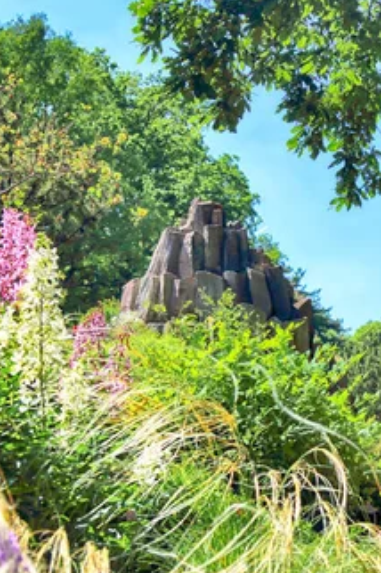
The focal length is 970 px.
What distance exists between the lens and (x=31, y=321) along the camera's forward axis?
393 cm

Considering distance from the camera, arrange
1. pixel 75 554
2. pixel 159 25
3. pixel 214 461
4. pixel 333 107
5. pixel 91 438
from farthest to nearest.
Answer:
pixel 333 107 > pixel 159 25 > pixel 214 461 > pixel 91 438 > pixel 75 554

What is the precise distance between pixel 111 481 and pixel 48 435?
11.0 inches

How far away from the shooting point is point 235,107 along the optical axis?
29.2 feet

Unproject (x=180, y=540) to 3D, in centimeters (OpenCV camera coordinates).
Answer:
(-3, 90, 341)

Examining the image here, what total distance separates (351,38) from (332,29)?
0.61 m

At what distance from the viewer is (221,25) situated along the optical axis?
8363 mm

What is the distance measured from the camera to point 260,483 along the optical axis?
17.5 ft

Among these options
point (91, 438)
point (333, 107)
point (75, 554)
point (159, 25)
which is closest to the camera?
point (75, 554)

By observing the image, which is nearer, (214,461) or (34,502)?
(34,502)

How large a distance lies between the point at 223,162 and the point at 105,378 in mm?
26028

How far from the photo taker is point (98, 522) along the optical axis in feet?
10.8

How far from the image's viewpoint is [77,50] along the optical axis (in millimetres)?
31383

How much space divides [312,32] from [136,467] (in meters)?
8.02

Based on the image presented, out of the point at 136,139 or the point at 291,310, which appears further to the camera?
the point at 136,139

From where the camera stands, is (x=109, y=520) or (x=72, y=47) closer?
(x=109, y=520)

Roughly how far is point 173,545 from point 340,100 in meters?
7.66

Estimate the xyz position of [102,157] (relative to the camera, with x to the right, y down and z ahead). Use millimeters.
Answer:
(-2478, -3615, 27648)

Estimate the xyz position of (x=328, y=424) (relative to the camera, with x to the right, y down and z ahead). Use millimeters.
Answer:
(861, 861, 6029)

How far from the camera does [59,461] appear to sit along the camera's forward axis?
334 centimetres

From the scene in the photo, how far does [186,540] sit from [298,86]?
23.6ft

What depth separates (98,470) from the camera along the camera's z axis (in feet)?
11.2

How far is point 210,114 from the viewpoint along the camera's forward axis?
9029 millimetres
